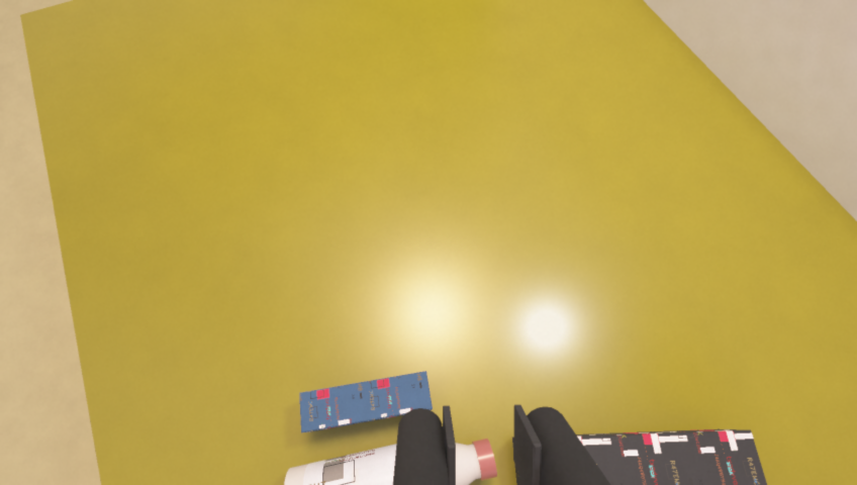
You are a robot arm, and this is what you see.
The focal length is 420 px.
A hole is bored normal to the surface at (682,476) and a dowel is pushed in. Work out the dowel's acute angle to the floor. Approx. 90 deg.
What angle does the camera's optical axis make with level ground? Approx. 67 deg.
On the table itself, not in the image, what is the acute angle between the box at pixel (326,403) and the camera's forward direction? Approx. 78 deg.
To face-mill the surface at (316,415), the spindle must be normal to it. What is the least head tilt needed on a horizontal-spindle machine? Approx. 90 deg.
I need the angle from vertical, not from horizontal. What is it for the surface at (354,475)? Approx. 63 deg.
